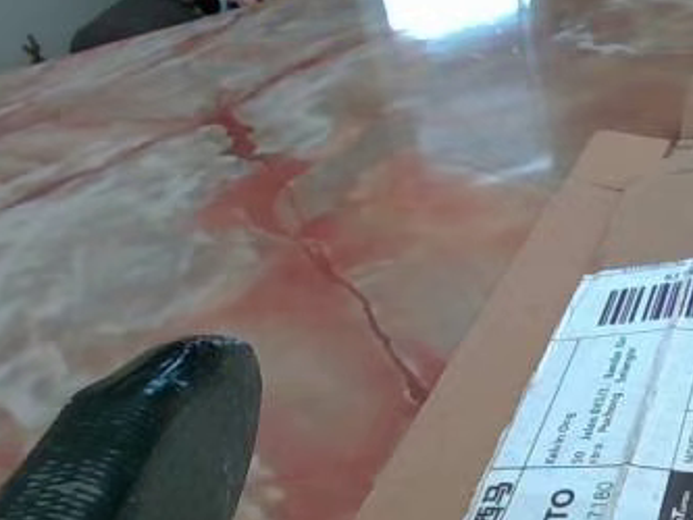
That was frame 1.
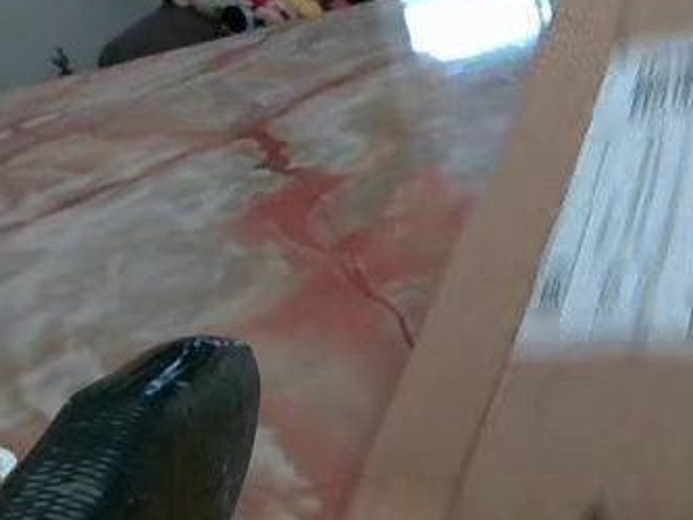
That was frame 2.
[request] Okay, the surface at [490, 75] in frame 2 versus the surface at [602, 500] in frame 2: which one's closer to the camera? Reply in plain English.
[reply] That would be the surface at [602, 500] in frame 2.
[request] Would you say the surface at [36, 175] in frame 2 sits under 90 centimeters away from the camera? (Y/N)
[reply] Y.
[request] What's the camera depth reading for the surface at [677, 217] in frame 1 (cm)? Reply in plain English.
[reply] Approximately 23.6 centimeters.
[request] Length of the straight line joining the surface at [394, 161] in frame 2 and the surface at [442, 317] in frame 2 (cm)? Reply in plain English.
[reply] About 15.9 centimeters.
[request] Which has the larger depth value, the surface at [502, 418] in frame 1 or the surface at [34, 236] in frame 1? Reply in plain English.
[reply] My answer is the surface at [34, 236] in frame 1.
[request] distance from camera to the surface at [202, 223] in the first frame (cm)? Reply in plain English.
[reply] Somewhere near 35.3 centimeters.
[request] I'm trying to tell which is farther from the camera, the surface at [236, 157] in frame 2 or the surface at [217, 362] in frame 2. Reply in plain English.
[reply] I think the surface at [236, 157] in frame 2.
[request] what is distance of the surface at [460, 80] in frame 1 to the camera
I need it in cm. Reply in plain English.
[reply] 42.4 centimeters from the camera.
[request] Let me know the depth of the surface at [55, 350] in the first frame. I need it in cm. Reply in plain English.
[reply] Somewhere near 29.1 centimeters.
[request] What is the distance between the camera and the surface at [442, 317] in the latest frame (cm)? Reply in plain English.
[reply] It's roughly 23.7 centimeters from the lens.
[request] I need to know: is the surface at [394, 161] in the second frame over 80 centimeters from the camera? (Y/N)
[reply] N.
